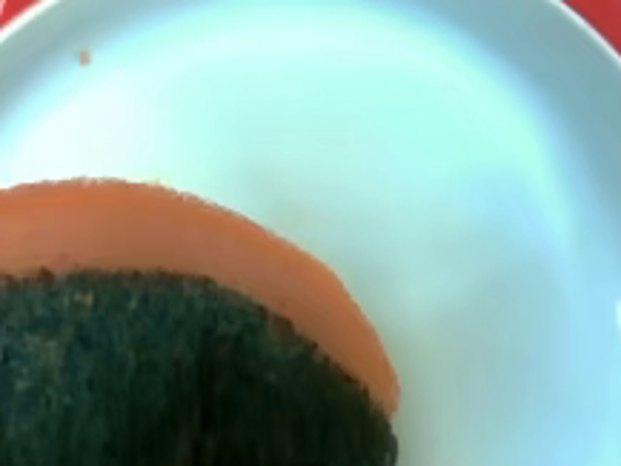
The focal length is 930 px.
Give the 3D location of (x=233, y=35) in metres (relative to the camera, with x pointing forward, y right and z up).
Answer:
(0.183, -0.015, 0.038)

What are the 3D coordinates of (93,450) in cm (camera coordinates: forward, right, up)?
(6.8, -1.6, -1.6)

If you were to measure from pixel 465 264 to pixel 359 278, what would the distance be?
2.5cm

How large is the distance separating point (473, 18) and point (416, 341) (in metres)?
0.067

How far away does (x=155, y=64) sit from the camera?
176 millimetres

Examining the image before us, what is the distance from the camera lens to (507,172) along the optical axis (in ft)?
0.698

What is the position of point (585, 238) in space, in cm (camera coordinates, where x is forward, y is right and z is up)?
(22.3, 5.8, -0.1)

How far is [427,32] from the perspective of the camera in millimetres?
199

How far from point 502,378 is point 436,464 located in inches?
0.93

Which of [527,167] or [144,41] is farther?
[527,167]

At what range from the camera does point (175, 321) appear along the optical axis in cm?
7.4

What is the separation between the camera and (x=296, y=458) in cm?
8.1

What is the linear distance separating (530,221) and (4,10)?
120 mm

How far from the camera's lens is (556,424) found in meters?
0.223

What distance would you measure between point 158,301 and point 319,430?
1.9 centimetres

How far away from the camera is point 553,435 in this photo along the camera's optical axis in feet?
0.732

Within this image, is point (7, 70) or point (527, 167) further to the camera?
point (527, 167)

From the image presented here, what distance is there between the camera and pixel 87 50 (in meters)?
0.169

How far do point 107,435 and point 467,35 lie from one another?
151 mm

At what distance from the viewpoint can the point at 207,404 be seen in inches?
2.96
